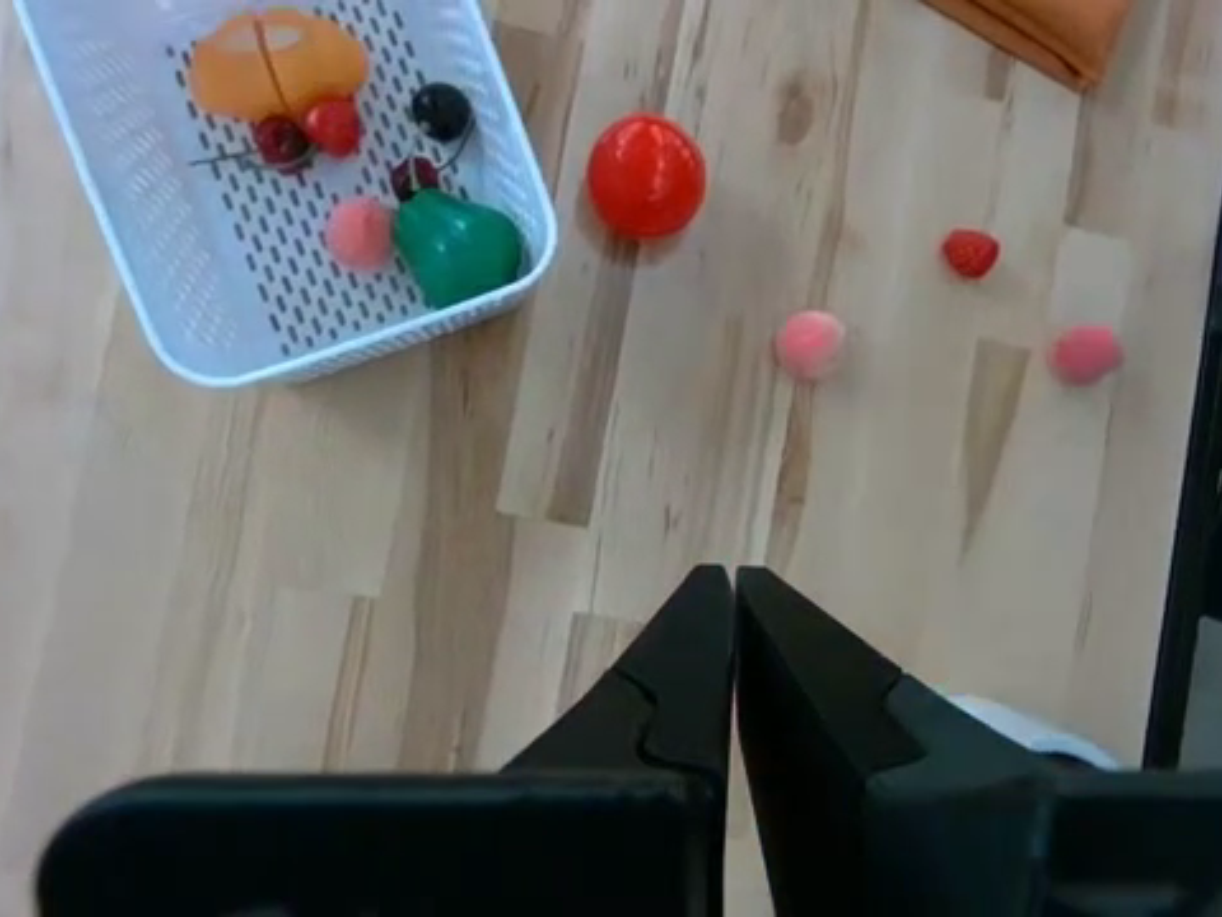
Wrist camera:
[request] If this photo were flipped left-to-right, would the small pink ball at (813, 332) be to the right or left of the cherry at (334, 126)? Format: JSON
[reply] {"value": "left"}
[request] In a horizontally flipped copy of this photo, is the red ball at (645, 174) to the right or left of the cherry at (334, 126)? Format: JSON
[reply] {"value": "left"}
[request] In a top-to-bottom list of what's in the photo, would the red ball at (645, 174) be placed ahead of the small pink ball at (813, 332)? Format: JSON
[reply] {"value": "yes"}
